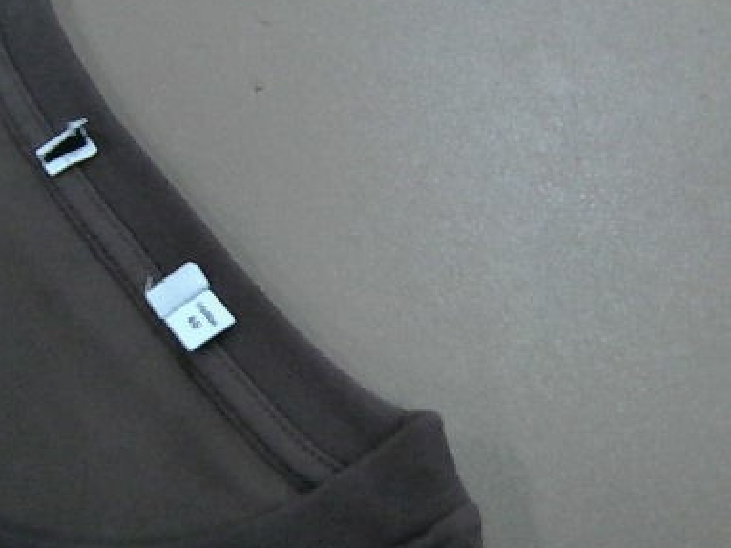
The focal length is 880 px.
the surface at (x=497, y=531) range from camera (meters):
0.173
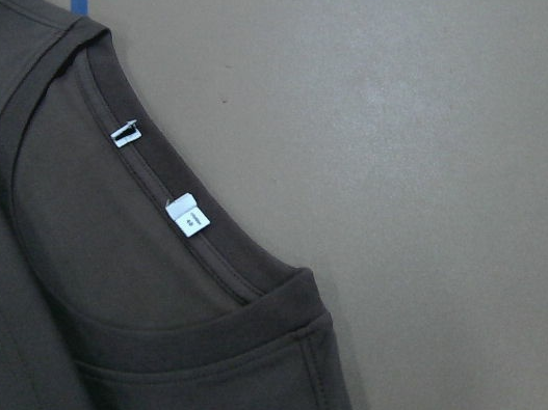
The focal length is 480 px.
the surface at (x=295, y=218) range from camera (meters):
0.217
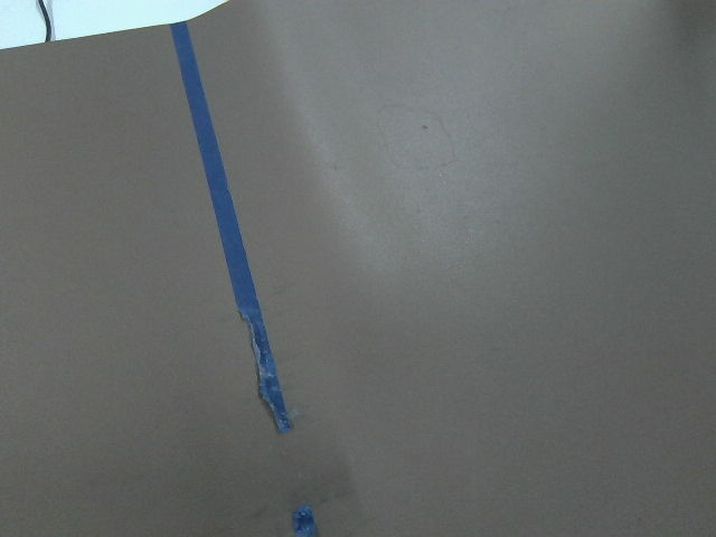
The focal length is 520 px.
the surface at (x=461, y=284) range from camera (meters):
0.262
